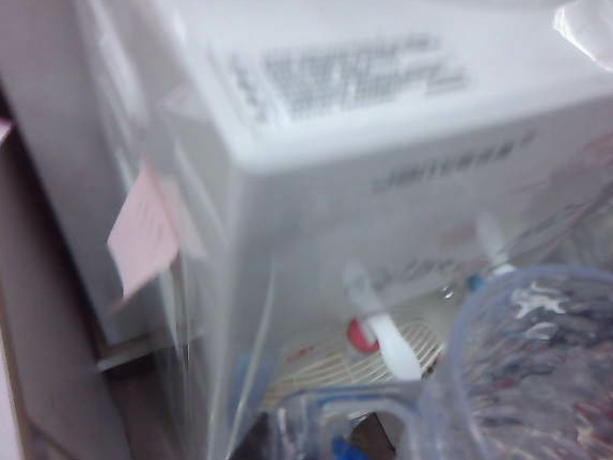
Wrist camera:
Prompt: Which one is deeper in the image, the surface at 453,186 or the surface at 391,74?
Response: surface at 453,186

Prompt: How far does the camera sit from the surface at 323,70 in centimetres? Number only.
Response: 14.6

Prompt: depth of the surface at 328,20
Use centimetres. Number only.
Response: 16.0

Prompt: Say whether the surface at 563,179 sits closer to the lens than the surface at 449,15 does.
Response: No.

Prompt: how far apart the surface at 563,179 and the surface at 391,74
Use centimetres. Number only.
Response: 11.8

Prompt: Depth reading at the surface at 578,129 in centimetres? Number only.
Response: 18.3

